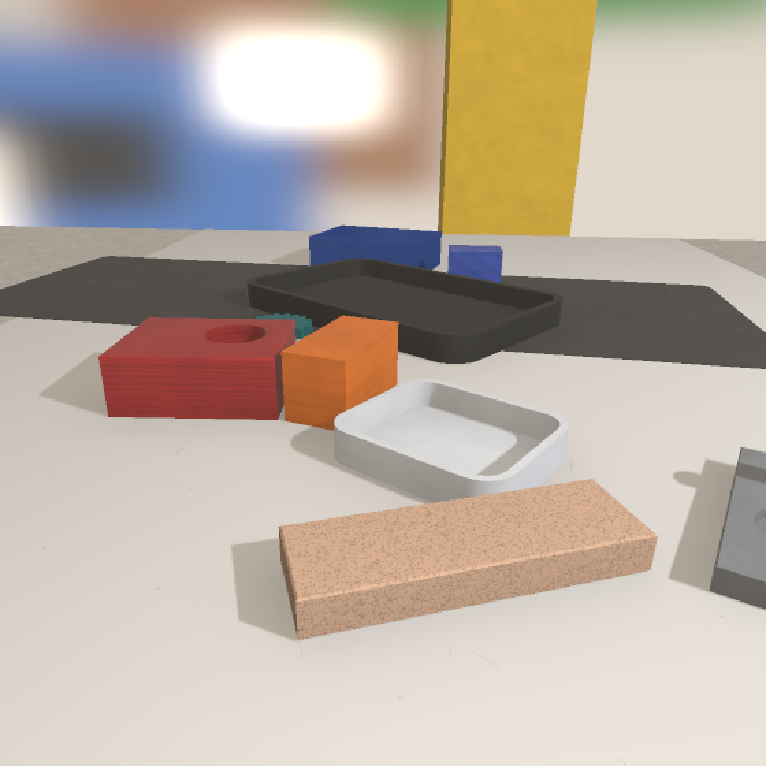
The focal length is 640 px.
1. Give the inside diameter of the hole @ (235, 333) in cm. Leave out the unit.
3.7
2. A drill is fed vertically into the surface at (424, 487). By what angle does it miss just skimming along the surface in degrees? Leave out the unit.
0
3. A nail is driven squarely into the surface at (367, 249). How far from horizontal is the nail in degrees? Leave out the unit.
0
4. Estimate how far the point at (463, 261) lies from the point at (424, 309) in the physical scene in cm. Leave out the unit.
9.7
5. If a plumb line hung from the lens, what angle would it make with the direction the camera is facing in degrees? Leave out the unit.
68
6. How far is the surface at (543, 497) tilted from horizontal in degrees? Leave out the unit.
0
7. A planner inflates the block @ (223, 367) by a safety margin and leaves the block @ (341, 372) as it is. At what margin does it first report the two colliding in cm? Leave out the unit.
0.4
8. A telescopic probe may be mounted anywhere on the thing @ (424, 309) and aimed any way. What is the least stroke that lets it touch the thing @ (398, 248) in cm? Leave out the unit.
0.8
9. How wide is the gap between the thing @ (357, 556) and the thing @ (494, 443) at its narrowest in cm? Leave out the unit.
0.5
